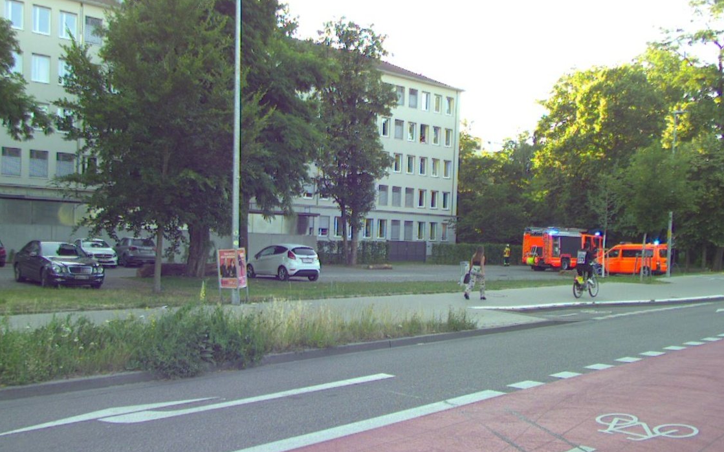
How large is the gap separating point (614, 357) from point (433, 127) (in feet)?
194

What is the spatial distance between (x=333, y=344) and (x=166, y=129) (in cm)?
951

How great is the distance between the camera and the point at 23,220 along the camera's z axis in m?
33.3

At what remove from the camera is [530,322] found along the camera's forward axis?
14311 millimetres

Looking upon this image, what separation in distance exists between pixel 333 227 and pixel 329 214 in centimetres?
131

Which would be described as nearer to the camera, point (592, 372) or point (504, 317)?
point (592, 372)

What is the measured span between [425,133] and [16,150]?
39740 millimetres

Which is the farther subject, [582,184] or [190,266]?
[582,184]

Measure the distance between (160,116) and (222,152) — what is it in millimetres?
1805

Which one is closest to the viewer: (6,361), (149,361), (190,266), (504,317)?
(6,361)

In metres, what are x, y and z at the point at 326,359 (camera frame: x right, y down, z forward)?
(-0.51, 1.82, 9.04)

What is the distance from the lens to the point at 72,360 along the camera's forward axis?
7021mm

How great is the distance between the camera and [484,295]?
19537mm

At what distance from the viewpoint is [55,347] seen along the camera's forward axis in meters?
7.23

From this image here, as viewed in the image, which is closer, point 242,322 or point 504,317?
point 242,322

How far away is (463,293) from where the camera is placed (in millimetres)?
19956

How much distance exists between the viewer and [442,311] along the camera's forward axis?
48.6ft

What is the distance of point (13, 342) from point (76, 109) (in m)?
10.1

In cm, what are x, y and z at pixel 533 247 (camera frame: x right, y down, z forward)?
(1257, 164, 4990)

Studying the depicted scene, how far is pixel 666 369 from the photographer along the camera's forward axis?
8950 mm

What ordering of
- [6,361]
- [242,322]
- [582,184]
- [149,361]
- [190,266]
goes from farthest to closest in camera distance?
[582,184] > [190,266] > [242,322] > [149,361] > [6,361]

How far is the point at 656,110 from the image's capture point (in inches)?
2375

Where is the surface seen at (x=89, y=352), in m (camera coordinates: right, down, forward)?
(-3.33, 1.49, 7.48)
